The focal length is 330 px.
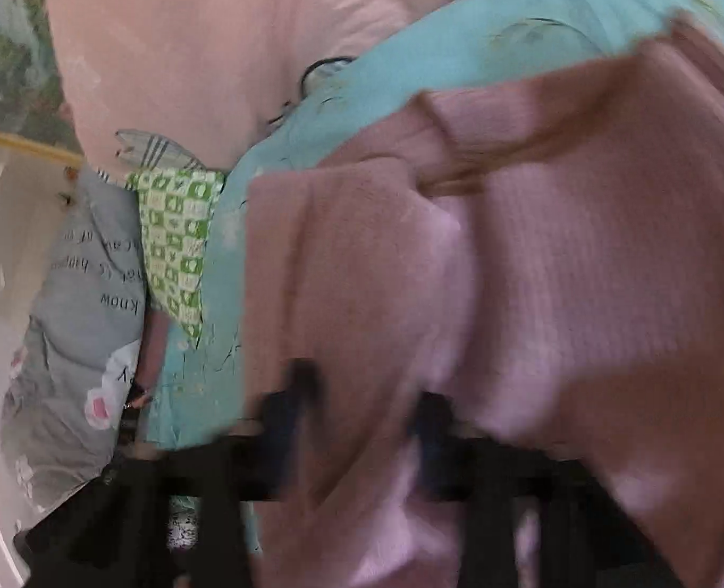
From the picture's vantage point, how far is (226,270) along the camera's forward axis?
432mm

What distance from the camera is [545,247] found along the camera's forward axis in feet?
0.317

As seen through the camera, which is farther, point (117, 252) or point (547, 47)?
point (117, 252)

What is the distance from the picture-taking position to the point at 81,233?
539 millimetres

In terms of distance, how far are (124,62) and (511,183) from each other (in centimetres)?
35.0

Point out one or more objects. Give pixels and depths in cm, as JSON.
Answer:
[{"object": "turquoise floral bedsheet", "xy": [463, 39], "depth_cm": 13.1}, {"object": "sweater", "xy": [543, 262], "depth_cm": 9.7}]

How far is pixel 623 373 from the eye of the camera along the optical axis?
0.237 ft

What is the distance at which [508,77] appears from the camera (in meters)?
0.115

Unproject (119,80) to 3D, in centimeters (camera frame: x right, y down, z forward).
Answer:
(-25.8, -22.7, 21.9)

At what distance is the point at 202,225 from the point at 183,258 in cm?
8.1

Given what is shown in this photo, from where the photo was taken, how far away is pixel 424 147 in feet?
0.461

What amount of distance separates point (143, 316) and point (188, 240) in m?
0.231

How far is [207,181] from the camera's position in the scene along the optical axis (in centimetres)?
48.7

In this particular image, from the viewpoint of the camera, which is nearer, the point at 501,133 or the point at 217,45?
the point at 501,133

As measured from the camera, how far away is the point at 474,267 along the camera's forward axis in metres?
0.115

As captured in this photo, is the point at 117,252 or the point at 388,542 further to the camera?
the point at 117,252

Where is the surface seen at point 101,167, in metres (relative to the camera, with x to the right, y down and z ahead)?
(-0.526, -0.254, 0.469)

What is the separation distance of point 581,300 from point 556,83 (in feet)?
0.270
